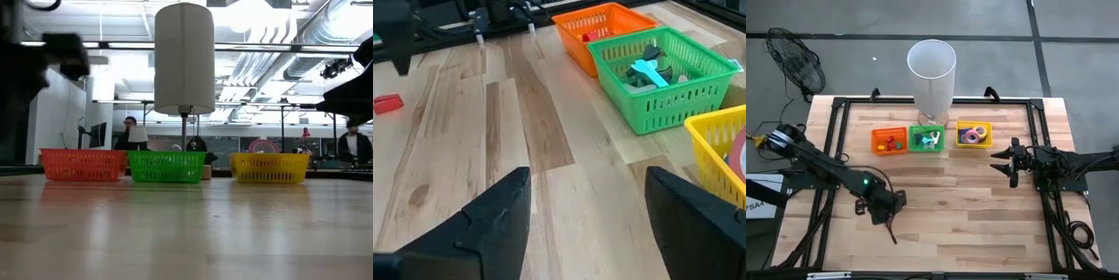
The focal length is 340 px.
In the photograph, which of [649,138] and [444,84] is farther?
[444,84]

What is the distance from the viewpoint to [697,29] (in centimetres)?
54.9

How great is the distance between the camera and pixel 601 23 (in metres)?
0.559

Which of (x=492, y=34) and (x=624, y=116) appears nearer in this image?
(x=624, y=116)

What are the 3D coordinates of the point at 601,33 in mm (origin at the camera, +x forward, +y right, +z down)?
(565, 71, -183)

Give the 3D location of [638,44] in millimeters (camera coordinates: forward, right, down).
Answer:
(429, 104, -124)

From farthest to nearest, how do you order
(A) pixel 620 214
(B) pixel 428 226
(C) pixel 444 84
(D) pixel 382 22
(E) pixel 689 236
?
(C) pixel 444 84 > (D) pixel 382 22 > (B) pixel 428 226 > (A) pixel 620 214 > (E) pixel 689 236

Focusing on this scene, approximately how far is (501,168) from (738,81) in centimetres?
25.7

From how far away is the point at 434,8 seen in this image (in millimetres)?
1043

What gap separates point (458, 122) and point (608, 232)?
0.254 metres

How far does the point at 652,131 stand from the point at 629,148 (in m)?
0.034

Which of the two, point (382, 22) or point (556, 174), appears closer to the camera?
point (556, 174)

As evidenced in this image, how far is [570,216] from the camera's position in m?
0.276

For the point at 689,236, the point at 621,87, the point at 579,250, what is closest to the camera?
the point at 689,236

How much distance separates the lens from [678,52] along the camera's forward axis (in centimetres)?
40.4

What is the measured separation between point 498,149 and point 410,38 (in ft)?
0.618

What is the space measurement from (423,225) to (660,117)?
0.242 metres

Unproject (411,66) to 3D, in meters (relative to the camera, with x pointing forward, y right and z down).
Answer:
(0.617, -0.275, -0.137)

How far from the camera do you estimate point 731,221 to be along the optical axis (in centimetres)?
6.9

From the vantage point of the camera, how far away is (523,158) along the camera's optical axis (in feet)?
1.138

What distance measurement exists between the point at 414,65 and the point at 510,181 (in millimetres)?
603

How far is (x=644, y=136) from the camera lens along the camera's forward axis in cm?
34.3

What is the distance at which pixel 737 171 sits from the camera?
0.717ft
